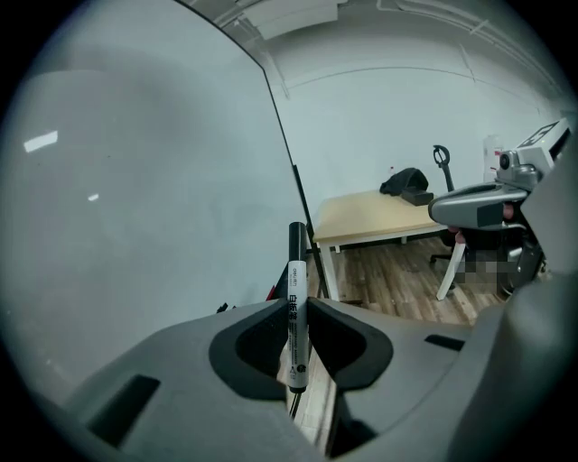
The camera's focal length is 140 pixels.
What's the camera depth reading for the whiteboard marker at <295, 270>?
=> Approx. 121 millimeters
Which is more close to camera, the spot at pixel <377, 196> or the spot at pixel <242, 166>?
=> The spot at pixel <242, 166>
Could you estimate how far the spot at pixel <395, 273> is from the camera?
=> Approx. 1167 millimeters
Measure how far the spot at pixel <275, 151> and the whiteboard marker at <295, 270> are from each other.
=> Approx. 504 millimeters
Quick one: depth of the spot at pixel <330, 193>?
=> Approx. 1614 millimeters
